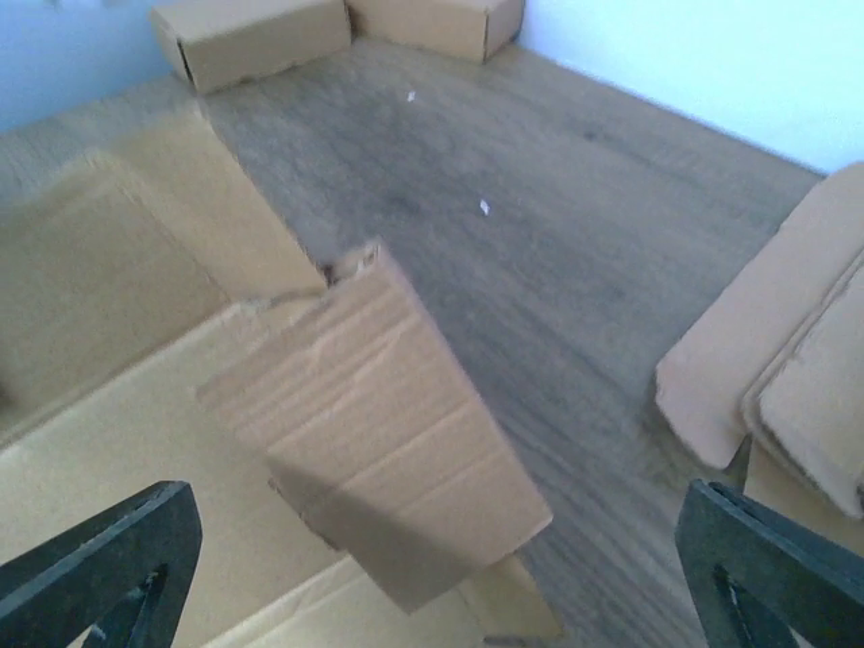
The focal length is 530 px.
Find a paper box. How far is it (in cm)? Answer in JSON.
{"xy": [469, 30], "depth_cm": 54.9}
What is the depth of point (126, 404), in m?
0.147
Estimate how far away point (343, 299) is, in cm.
11.5
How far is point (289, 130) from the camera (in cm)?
48.4
